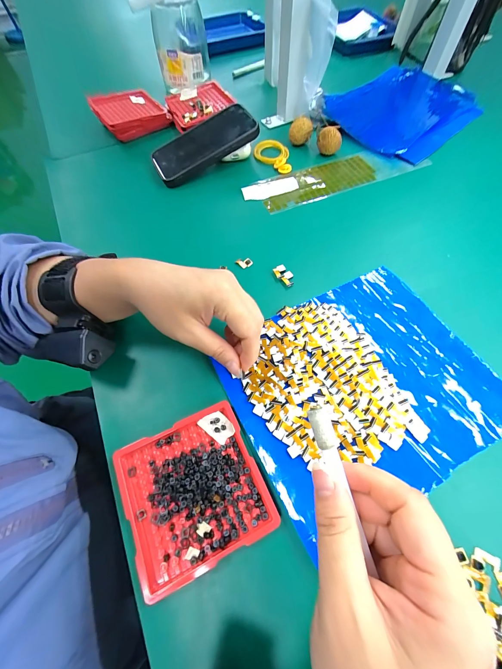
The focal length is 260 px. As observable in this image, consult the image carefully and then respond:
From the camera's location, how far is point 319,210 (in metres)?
0.404

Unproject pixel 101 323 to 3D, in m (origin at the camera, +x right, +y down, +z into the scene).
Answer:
(-0.140, -0.010, 0.248)

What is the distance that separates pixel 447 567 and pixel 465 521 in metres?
0.134

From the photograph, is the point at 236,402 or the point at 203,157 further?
the point at 203,157

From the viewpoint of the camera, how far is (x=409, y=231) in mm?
495

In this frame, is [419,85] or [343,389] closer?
[343,389]

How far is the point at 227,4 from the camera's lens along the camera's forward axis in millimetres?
614

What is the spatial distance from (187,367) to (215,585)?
0.164 m

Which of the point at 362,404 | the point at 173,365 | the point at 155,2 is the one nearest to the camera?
the point at 362,404

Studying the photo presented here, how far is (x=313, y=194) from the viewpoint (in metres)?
0.383

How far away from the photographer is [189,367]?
0.257 m

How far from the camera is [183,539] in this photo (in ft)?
0.623

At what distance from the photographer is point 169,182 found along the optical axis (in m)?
0.378

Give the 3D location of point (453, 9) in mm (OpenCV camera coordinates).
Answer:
(330, -531, 429)

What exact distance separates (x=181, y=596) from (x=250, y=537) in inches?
2.31

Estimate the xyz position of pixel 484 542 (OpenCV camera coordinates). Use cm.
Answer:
(16.7, 14.9, 18.8)

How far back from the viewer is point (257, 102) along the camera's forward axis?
544mm

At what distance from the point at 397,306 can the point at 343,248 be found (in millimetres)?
259

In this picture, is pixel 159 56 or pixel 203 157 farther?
pixel 159 56

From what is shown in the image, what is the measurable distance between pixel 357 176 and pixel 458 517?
45.1 centimetres

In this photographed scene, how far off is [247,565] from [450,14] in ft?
2.642

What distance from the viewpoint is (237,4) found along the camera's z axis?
620 mm

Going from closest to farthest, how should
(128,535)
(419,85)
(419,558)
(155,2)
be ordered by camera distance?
(419,558), (128,535), (155,2), (419,85)
